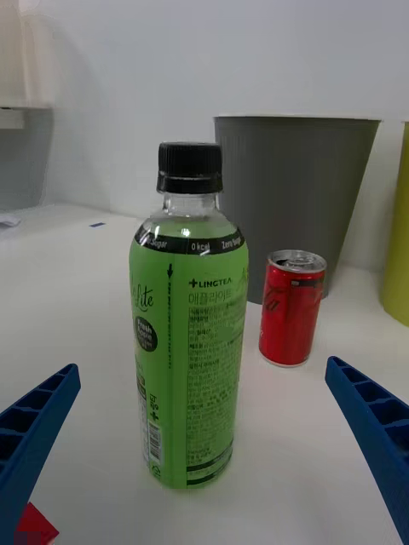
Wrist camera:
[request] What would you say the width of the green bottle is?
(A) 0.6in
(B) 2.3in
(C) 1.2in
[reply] B
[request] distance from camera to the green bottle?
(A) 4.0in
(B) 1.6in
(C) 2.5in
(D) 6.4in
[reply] D
